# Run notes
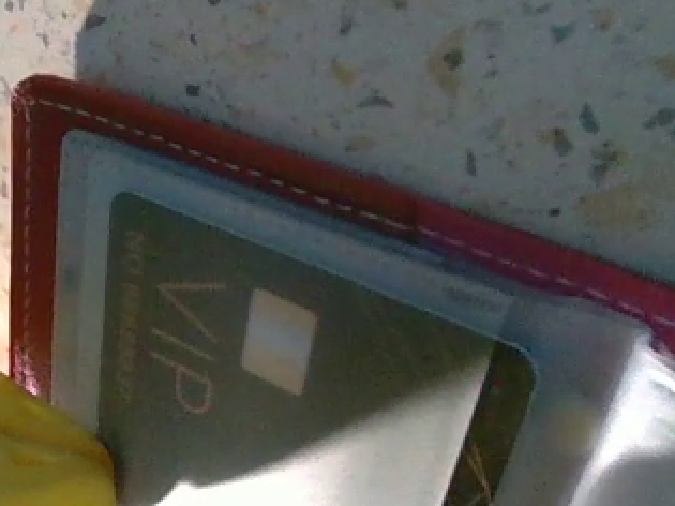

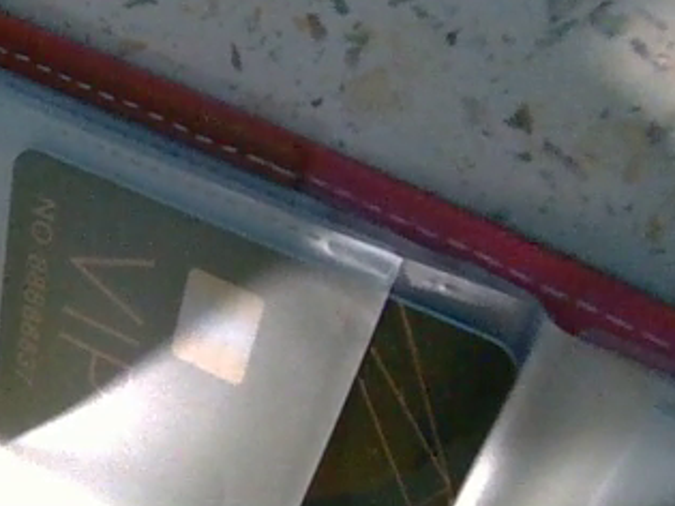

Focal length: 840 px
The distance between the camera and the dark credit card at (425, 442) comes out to 3.1 inches.
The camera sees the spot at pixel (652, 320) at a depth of 2.9 inches.
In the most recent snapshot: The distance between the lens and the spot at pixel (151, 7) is 3.3 inches.
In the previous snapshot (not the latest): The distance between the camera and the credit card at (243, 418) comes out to 4.0 inches.
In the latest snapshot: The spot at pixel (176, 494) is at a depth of 3.7 inches.
